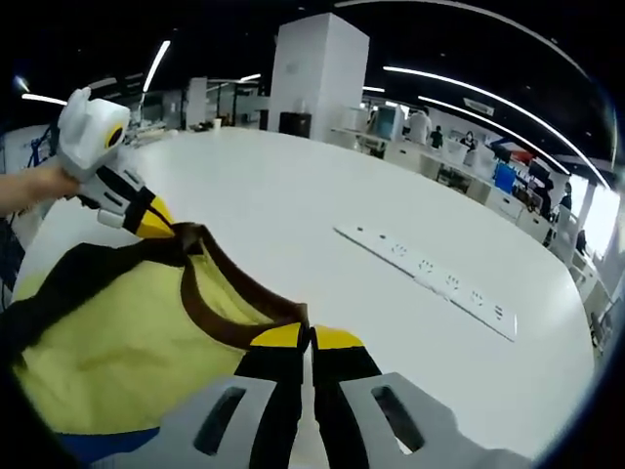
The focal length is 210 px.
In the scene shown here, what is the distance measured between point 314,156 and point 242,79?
646.3 cm

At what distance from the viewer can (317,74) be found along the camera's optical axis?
6.794ft

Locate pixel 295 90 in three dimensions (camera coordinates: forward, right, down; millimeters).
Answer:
(2389, -183, -2047)

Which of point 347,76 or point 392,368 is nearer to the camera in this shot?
point 392,368

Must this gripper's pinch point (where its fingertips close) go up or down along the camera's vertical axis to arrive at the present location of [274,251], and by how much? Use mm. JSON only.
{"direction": "up", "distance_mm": 38}

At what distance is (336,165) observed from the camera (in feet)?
1.897

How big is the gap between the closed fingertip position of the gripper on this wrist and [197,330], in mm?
96

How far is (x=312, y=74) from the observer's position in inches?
83.06

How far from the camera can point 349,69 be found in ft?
7.332

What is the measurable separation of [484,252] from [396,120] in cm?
194.3

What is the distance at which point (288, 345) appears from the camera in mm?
85

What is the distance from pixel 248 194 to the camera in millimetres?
345

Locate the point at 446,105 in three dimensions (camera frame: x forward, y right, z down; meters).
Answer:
(3.887, 3.810, -3.608)

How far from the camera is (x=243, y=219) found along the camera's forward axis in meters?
0.277

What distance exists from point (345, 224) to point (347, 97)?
9.941ft

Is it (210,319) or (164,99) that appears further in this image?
(164,99)

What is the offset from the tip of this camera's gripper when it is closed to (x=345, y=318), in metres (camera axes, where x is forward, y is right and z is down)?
(0.036, 0.020, 0.014)

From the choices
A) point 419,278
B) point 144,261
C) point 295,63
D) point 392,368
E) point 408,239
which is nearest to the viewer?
point 392,368

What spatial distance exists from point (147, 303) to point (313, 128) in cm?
276.7

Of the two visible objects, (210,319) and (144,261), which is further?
(144,261)

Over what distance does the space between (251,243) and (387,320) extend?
16.6 centimetres

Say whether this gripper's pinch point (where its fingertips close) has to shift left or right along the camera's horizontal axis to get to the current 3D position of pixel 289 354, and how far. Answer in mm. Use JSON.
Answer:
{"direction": "left", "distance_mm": 19}

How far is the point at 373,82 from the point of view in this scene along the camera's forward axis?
175.71 inches

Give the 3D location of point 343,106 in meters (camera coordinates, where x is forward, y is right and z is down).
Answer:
(2.541, 0.503, -1.877)

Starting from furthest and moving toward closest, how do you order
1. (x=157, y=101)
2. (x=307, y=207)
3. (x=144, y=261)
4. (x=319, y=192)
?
(x=157, y=101), (x=319, y=192), (x=307, y=207), (x=144, y=261)

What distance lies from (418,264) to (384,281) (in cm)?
6.8

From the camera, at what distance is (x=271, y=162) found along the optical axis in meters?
0.533
